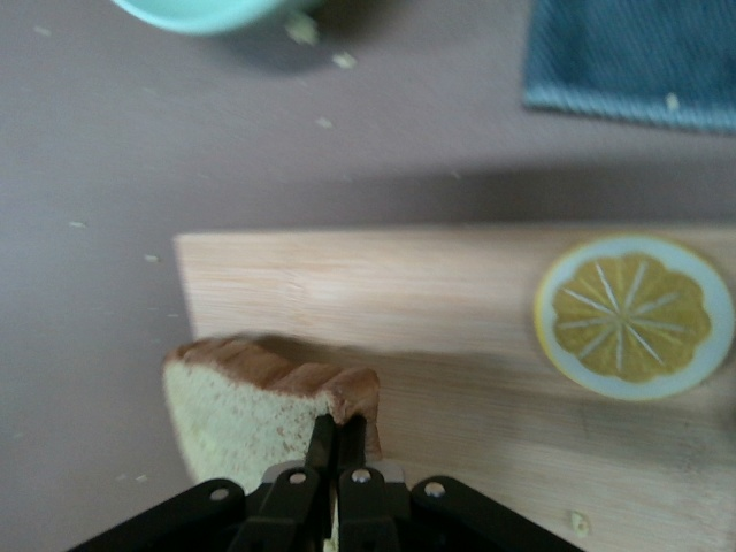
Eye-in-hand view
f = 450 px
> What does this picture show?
A black gripper is at a piece of bread with a brown crust, next to a lemon slice on a light wooden board.
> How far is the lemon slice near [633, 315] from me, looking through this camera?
Its depth is about 15 cm.
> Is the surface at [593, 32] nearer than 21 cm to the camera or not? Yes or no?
Yes
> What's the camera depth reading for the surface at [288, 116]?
The surface at [288, 116] sits about 20 cm away.
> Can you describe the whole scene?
A light wooden board lies on a greyish surface, with a lemon slice on its right side and a piece of bread by its left edge, where a black gripper reaches in. Part of a pale turquoise object and a piece of blue fabric show along the top. Small pale crumbs are scattered around.
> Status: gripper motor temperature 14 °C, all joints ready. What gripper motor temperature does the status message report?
The gripper motor temperature is 14 °C.
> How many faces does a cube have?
Six faces
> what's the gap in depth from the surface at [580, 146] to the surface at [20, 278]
Estimated 17 cm.
